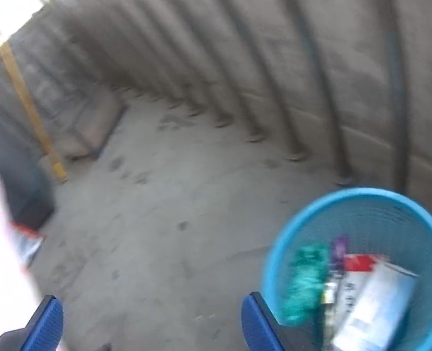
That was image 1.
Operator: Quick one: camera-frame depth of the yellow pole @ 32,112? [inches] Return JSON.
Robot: {"answer_in": 46.7}
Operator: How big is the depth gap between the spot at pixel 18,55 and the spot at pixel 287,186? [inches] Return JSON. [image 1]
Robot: {"answer_in": 19.9}
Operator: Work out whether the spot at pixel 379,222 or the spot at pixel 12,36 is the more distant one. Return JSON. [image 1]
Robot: {"answer": "spot at pixel 12,36"}
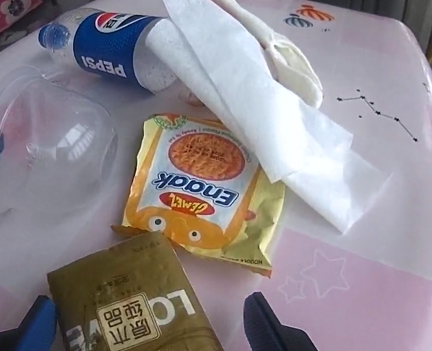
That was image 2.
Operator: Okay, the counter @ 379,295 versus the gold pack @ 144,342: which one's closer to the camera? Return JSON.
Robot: {"answer": "gold pack"}
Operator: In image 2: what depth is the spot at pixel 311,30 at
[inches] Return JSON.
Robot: {"answer_in": 15.4}
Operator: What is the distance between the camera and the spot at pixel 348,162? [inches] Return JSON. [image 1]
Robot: {"answer_in": 28.5}
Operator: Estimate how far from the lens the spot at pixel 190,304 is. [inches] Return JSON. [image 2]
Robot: {"answer_in": 4.2}
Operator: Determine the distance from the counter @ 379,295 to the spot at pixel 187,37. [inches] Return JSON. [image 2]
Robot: {"answer_in": 6.8}
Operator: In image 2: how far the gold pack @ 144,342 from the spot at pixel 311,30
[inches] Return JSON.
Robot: {"answer_in": 16.5}
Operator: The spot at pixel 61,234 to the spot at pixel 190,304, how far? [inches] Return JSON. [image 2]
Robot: {"answer_in": 3.7}
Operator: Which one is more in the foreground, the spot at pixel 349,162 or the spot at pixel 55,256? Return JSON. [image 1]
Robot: {"answer": "spot at pixel 349,162"}
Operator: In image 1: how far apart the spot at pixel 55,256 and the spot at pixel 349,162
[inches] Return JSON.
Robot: {"answer_in": 37.6}
